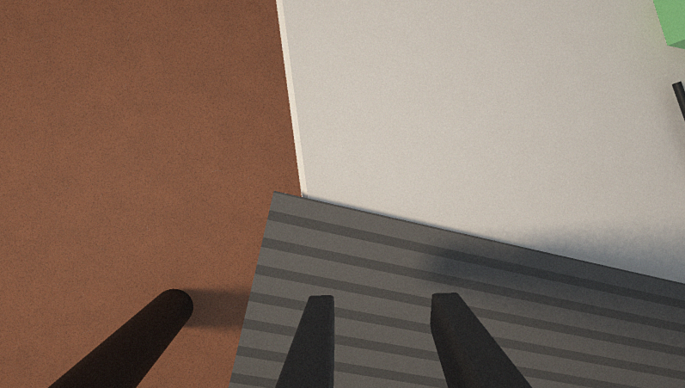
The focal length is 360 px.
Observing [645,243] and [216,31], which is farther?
[216,31]

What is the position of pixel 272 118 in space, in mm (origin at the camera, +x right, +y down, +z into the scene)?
(-168, -182, 872)

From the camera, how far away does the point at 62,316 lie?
82.6cm

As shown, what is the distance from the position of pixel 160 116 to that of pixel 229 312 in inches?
19.26

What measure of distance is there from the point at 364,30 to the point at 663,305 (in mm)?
176

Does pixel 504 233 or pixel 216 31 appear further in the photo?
pixel 216 31

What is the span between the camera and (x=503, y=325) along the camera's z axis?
0.150 m

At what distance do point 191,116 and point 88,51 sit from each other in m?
0.260

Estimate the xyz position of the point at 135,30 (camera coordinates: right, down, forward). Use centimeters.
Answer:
(-47.1, -37.1, 82.5)

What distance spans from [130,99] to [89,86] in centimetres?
8.8

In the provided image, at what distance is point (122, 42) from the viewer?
2.699 ft

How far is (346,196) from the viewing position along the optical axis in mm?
142

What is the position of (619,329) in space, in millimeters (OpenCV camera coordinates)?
(121, 59, 157)

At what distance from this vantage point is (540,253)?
151 mm

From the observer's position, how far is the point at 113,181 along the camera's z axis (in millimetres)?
830

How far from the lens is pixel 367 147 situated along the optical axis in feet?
0.468

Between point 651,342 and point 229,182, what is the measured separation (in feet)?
2.684

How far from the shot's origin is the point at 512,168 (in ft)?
0.495

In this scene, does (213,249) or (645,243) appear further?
(213,249)

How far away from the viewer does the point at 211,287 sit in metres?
0.867

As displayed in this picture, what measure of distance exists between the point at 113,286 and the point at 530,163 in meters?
0.945
